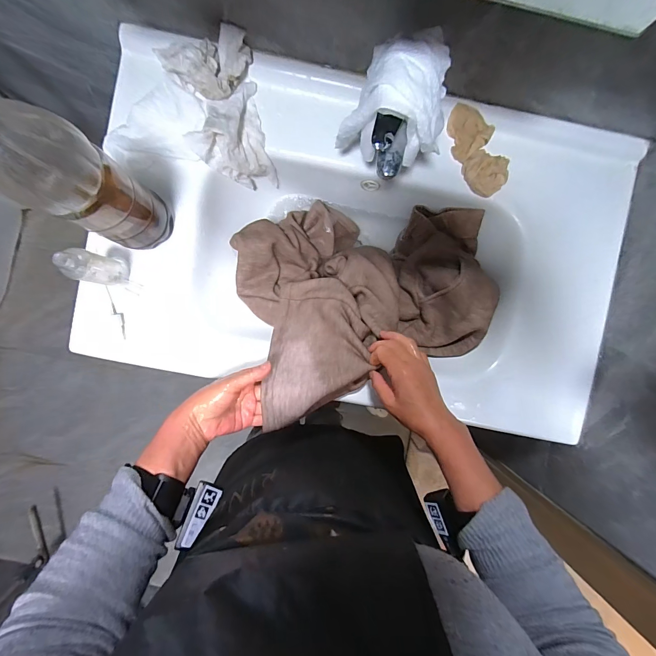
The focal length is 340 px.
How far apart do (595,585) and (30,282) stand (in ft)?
5.430

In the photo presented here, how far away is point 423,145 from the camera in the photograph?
391 mm

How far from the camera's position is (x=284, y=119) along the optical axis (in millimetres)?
501

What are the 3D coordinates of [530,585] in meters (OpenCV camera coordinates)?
(0.191, 0.243, 0.317)

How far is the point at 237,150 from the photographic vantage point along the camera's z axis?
494 millimetres

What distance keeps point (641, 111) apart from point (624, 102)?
0.110 ft

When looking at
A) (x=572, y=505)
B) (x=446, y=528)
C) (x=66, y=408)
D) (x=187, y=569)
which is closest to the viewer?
(x=187, y=569)

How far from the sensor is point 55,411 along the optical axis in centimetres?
129.1

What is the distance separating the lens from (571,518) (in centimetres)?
52.6

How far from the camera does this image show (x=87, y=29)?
512mm

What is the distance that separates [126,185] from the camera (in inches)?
14.86

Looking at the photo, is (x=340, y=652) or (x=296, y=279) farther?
(x=296, y=279)

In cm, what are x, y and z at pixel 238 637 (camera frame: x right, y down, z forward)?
(-4.3, 14.7, 16.0)

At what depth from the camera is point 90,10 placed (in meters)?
0.473

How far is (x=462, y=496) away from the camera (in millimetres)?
370

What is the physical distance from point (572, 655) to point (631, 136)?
0.643 m

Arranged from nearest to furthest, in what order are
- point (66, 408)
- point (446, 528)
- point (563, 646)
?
point (563, 646)
point (446, 528)
point (66, 408)

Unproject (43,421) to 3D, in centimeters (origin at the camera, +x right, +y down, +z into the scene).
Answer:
(-108.6, 35.8, 128.6)

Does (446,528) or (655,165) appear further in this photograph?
(655,165)

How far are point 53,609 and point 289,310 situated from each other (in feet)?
1.304

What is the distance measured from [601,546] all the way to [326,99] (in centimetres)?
74.6

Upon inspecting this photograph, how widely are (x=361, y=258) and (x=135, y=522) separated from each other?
17.43 inches

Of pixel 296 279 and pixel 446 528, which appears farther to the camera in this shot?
pixel 296 279
